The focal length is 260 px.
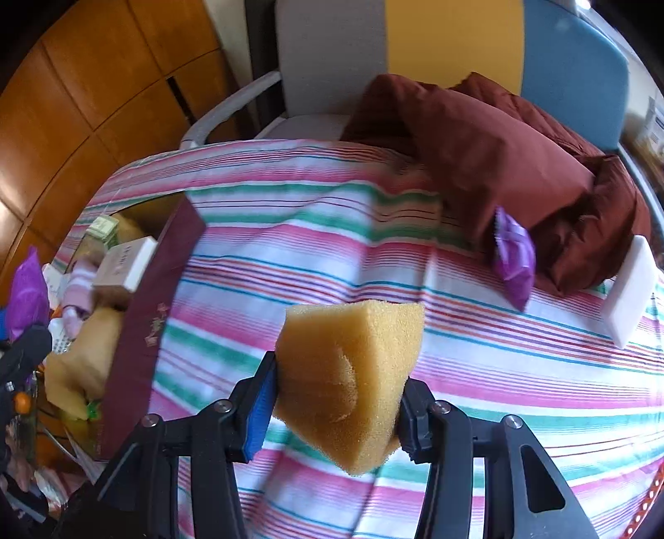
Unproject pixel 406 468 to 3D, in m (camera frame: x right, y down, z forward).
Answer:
(0.050, 0.120, 0.131)

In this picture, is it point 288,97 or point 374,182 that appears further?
point 288,97

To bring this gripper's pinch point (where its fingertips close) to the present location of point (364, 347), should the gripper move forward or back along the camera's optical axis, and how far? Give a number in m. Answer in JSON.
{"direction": "back", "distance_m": 0.050}

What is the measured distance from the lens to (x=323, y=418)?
0.087m

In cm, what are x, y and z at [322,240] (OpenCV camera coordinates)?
(-0.7, -3.9, 21.4)

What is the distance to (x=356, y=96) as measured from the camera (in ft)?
1.930

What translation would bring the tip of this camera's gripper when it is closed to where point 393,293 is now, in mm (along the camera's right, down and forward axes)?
(45, -31, 57)

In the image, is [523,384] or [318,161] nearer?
[523,384]

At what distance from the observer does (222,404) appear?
75 millimetres

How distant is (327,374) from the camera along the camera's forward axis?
0.087 metres

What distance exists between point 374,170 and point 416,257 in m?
0.121

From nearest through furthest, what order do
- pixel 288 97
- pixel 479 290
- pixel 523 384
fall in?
pixel 523 384 → pixel 479 290 → pixel 288 97

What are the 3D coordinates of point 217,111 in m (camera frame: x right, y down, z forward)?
(-0.273, -0.422, 0.459)

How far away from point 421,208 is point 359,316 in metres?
0.176

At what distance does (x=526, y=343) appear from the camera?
0.147 meters

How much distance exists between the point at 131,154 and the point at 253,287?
0.803 metres

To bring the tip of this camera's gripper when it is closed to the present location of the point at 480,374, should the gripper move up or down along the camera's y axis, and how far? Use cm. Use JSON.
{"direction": "down", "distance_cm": 2.6}

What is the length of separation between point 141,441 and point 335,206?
0.751 feet

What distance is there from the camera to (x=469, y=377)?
151 mm

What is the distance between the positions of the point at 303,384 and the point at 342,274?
0.398 ft

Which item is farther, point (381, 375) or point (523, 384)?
point (523, 384)

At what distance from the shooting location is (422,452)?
0.202 feet

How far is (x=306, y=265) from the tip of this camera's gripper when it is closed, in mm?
91

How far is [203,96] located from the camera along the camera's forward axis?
70.6 centimetres

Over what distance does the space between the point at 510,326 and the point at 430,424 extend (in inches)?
5.35

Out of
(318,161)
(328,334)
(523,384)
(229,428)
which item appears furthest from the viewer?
(318,161)

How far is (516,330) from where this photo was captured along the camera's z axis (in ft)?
0.503
